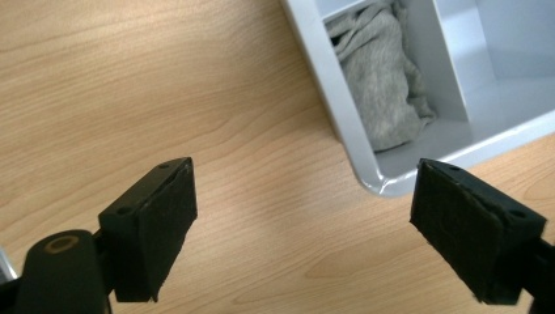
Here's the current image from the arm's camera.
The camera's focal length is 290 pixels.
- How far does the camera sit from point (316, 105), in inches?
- 9.6in
